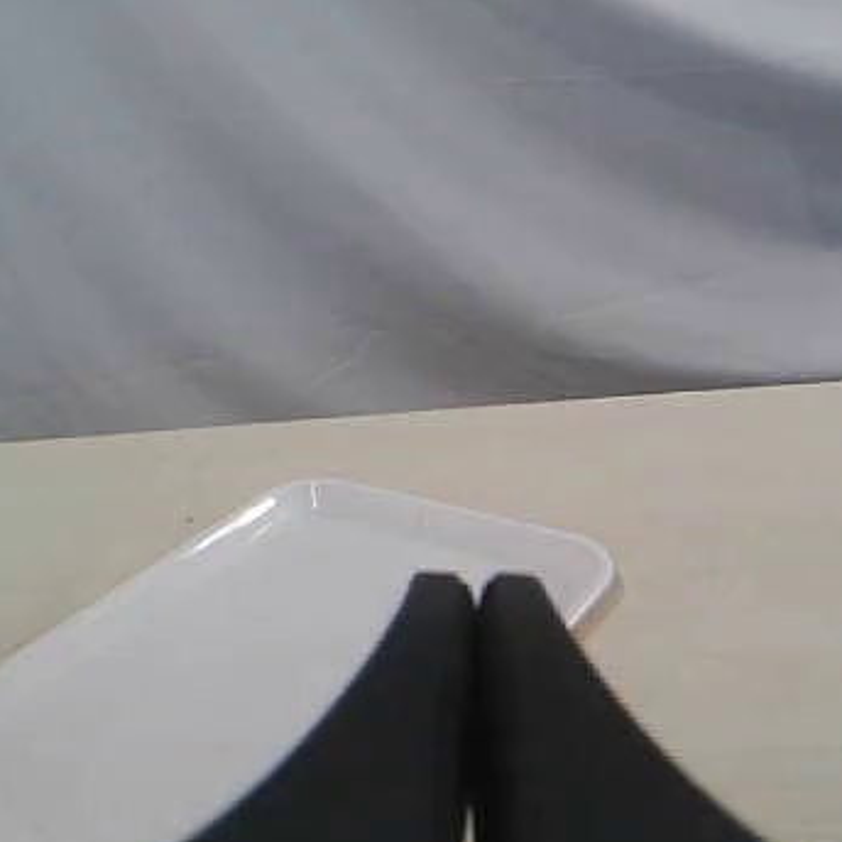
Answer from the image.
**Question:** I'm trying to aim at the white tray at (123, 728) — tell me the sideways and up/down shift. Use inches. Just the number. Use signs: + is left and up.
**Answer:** (4.8, -8.7)

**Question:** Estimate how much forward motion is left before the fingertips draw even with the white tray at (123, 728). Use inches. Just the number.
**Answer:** 11.4

